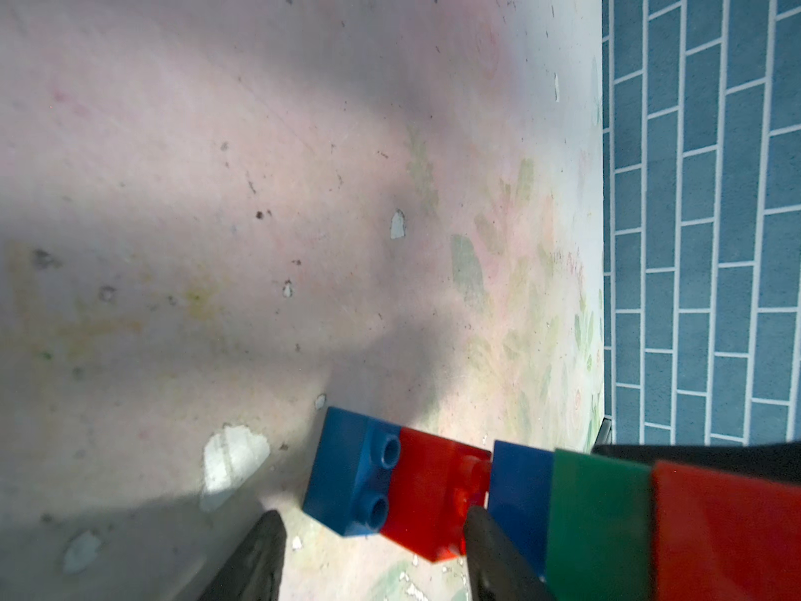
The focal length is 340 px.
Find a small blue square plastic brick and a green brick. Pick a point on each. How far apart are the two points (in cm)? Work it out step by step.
Small blue square plastic brick: pixel (358, 452), depth ≈ 9.1 cm
Green brick: pixel (601, 502), depth ≈ 7.4 cm
Difference in the image plane ≈ 5.5 cm
Depth difference = 9.1 − 7.4 = 1.7 cm
Straight-line distance = √(difference in the image plane² + depth difference²) = √(5.5² + 1.7²) = 5.8 cm
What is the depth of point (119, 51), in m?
0.062
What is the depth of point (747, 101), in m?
0.446
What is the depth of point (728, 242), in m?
0.487
